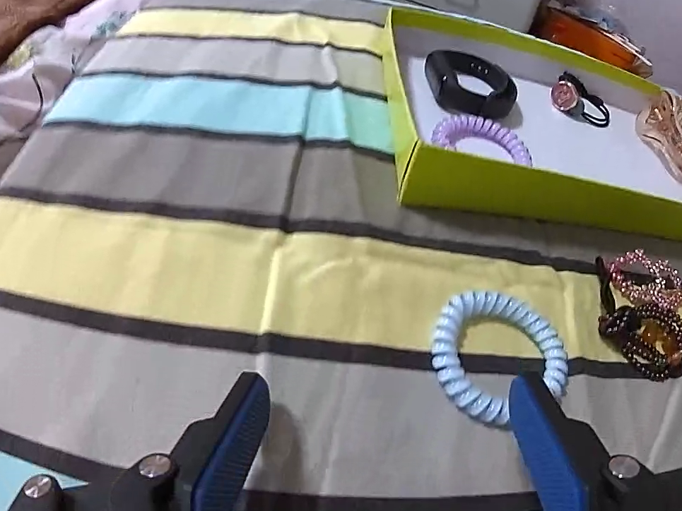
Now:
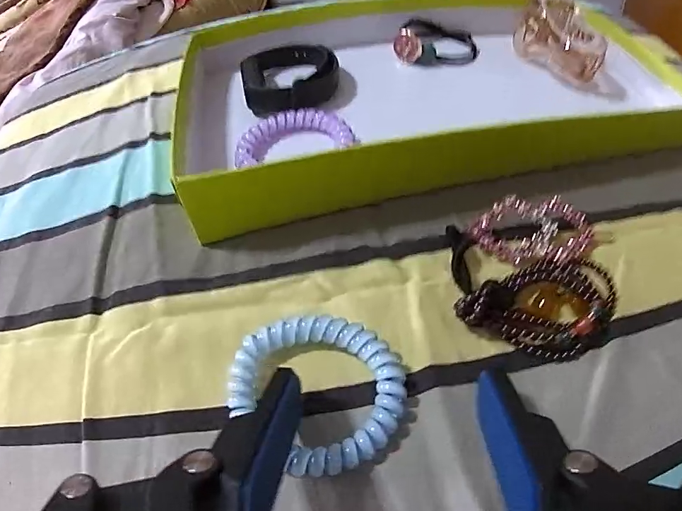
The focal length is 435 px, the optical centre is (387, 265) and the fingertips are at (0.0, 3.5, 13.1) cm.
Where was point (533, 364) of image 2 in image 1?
[638, 376]
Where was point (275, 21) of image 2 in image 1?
[457, 27]
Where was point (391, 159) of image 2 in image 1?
[563, 190]
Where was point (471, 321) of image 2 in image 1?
[609, 332]
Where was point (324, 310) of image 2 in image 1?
[511, 293]
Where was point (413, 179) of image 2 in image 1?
[571, 211]
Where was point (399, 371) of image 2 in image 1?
[563, 355]
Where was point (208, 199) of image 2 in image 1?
[429, 168]
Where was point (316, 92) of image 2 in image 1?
[497, 108]
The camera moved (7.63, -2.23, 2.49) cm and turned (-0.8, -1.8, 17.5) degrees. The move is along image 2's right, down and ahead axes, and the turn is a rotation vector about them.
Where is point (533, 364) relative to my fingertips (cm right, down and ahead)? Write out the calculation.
Same point in image 1: (638, 376)
Lens distortion: too large to triangulate
Depth by eye ≈ 13.5 cm
Right of the camera ≈ 4.8 cm
Down from the camera ≈ 3.3 cm
Offset = (right, down, depth) - fingertips = (4.8, 3.3, 13.5) - (0.0, 3.5, 13.1) = (4.8, -0.2, 0.4) cm
Would the fingertips close on that exact spot? maybe
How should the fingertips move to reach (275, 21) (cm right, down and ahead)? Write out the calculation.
Same point in image 1: (457, 27)
Lens distortion: too large to triangulate
Depth by eye ≈ 23.1 cm
Right of the camera ≈ -6.8 cm
Down from the camera ≈ -15.0 cm
Offset = (right, down, depth) - fingertips = (-6.8, -15.0, 23.1) - (0.0, 3.5, 13.1) = (-6.8, -18.5, 10.0) cm
Would the fingertips close on that exact spot? no
